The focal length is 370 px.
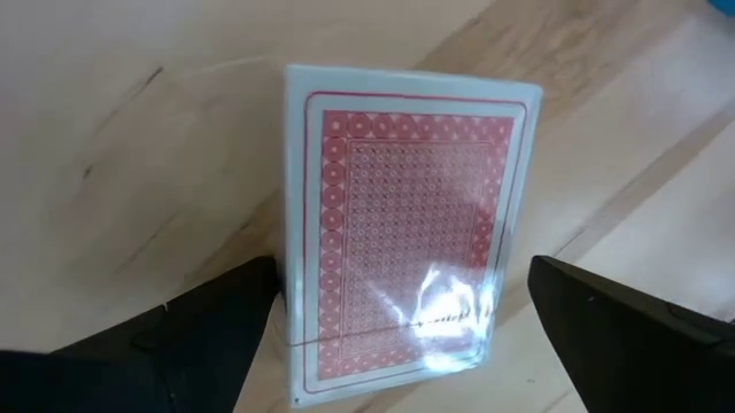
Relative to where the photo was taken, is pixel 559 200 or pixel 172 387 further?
pixel 559 200

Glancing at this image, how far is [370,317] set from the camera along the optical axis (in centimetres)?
10.5

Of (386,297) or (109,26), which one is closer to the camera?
(109,26)

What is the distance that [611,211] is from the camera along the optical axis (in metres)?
0.13

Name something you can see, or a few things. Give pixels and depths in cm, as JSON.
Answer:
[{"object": "pink-backed card pack", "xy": [404, 218], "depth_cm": 9.9}]

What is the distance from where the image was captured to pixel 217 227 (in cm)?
9.0

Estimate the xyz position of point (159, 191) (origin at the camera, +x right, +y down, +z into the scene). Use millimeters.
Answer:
(-47, -4, 83)

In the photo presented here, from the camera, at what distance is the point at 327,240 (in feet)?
0.31

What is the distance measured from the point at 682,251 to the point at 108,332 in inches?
7.47

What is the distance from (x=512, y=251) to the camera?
12.0cm

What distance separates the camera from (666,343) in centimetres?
6.3

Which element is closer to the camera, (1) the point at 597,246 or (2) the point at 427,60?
(2) the point at 427,60

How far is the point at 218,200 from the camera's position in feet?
0.29

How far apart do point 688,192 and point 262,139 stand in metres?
0.15

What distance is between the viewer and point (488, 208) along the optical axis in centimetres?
10.5

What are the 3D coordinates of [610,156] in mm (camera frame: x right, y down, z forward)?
(78, -17, 120)

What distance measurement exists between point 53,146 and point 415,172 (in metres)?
0.08

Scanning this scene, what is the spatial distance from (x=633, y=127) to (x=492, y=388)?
0.10 metres
